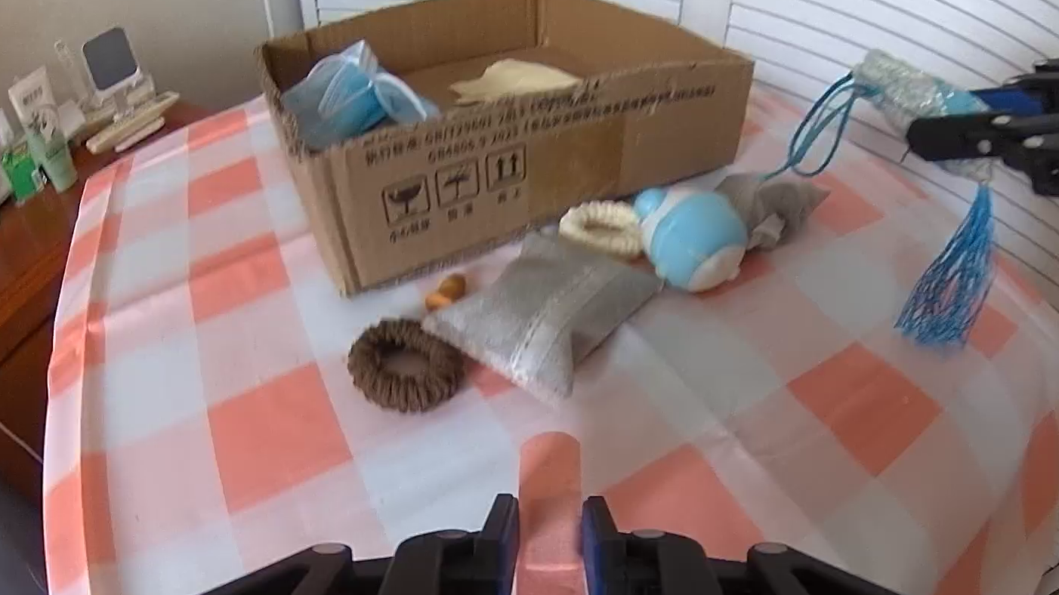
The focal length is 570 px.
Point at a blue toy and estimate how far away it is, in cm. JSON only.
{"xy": [694, 237], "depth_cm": 22.4}
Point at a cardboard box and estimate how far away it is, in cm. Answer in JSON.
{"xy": [396, 200], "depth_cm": 21.8}
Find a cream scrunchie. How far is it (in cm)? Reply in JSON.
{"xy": [606, 227], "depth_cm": 27.8}
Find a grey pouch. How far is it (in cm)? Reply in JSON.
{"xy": [560, 299], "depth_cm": 21.3}
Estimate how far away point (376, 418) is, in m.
0.207
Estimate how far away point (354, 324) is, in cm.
23.8
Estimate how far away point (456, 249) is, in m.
0.256
